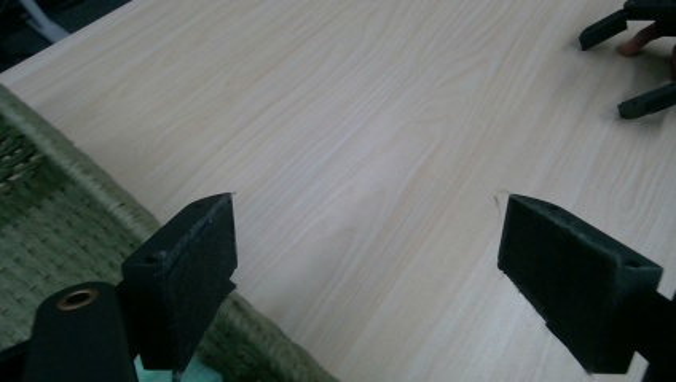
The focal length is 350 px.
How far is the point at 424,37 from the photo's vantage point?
37.3cm

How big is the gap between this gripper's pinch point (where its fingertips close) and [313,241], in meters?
0.151

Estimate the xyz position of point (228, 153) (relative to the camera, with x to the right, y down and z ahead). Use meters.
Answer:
(-0.093, -0.032, 0.294)

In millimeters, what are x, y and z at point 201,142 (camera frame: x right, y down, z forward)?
(-118, -42, 299)

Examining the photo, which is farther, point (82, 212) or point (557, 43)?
point (557, 43)

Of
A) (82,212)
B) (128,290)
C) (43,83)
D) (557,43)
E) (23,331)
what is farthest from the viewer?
(557,43)

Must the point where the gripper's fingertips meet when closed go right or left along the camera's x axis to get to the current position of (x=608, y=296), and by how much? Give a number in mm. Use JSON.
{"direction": "right", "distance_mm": 42}

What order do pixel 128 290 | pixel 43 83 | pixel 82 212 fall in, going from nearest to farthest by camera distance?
1. pixel 128 290
2. pixel 82 212
3. pixel 43 83

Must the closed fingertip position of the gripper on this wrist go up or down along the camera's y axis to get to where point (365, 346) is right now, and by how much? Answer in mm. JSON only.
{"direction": "down", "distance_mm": 94}

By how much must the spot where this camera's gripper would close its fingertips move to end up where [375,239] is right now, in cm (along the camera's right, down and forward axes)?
(1.8, 2.9, 14.8)

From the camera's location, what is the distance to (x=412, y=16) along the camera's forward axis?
0.389m

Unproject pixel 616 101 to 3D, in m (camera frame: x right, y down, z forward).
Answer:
(0.273, -0.089, 0.337)

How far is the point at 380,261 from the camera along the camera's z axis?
253 millimetres

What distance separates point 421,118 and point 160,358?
0.958 feet

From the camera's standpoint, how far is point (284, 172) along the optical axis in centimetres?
28.6

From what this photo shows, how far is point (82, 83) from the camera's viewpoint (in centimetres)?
32.7

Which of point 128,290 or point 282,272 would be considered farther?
point 282,272

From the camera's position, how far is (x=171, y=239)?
72 millimetres

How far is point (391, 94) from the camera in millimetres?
331

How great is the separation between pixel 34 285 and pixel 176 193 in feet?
0.356

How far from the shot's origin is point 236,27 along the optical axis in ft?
1.215

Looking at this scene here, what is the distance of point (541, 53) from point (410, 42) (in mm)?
140

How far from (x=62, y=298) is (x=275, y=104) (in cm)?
27.8

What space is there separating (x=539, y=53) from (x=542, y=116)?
92 millimetres

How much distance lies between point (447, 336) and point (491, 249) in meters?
0.075

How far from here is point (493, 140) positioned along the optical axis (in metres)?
0.308

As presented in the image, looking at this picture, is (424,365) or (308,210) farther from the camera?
(308,210)
